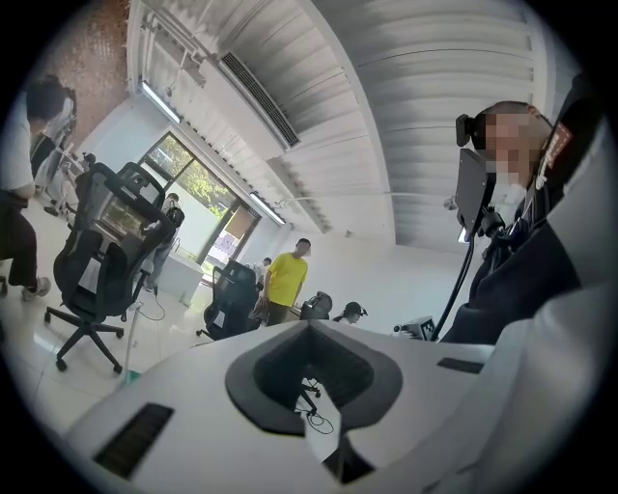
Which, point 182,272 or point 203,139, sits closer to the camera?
point 182,272

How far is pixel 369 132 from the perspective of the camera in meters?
1.64

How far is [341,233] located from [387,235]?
155.4cm

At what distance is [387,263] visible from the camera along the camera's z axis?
375.7 cm

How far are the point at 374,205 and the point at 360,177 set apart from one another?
0.83 metres

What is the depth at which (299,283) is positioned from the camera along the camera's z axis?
8.405 feet

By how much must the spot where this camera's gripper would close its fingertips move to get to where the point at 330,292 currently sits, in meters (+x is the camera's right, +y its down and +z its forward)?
(0.508, 1.328, 3.901)

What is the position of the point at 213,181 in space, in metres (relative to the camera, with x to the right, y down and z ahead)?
(-3.456, -2.200, 4.307)

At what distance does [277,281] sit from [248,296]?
0.90 metres

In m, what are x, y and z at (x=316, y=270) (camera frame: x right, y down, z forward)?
(0.117, 0.843, 4.622)

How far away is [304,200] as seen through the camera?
4.20m

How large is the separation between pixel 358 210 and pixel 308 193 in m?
1.44

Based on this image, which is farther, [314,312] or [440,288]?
[440,288]

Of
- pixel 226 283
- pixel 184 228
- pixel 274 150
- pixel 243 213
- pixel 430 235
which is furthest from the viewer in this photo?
pixel 243 213

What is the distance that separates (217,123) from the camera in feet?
8.40

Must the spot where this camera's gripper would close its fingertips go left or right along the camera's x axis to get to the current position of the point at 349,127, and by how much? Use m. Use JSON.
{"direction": "right", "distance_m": 0.563}

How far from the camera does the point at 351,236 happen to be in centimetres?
473.2

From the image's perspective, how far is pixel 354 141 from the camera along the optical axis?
2.06m

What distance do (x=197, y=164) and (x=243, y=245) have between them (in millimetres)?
3398

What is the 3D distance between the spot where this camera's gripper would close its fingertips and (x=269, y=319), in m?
2.50

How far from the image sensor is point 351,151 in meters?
2.29

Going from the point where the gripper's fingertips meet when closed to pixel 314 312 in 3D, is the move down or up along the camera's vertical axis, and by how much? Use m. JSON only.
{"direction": "down", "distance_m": 0.803}

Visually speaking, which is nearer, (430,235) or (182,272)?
(182,272)

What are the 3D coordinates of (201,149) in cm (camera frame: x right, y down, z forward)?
(-336.1, -289.2, 329.4)

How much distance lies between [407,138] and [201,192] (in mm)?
5699

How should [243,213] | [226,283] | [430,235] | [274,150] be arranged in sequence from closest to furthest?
[226,283] → [274,150] → [430,235] → [243,213]

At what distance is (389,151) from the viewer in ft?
6.43
